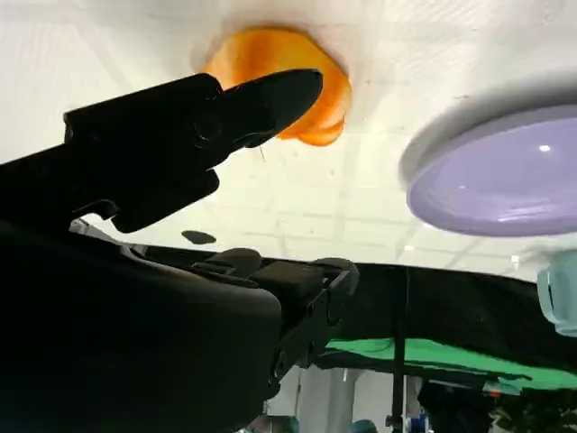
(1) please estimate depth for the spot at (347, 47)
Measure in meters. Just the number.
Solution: 0.206
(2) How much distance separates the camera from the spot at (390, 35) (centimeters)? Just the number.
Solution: 19.5
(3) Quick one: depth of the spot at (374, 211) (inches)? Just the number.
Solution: 16.1
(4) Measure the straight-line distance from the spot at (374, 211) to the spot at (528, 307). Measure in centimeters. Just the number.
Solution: 69.6
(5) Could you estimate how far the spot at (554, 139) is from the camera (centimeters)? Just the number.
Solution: 25.0
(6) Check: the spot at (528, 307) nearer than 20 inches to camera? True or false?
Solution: False
